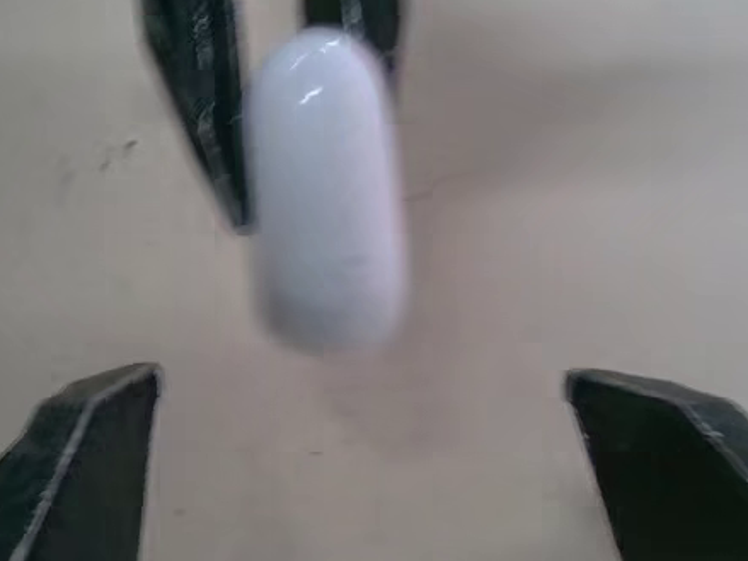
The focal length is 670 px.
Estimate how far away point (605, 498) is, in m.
0.10
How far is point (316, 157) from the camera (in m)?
0.10
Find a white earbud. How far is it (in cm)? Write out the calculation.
Pixel: (329, 246)
Edge pixels: (313, 27), (337, 349)
Apparent size = sqrt((337 - 313)^2 + (349 - 27)^2) = 323 px
Real size ≈ 5.0 cm
Distance = focal length * real size / apparent size = 670 * 5.0 / 323 = 10.4 cm
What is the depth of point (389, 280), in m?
0.10
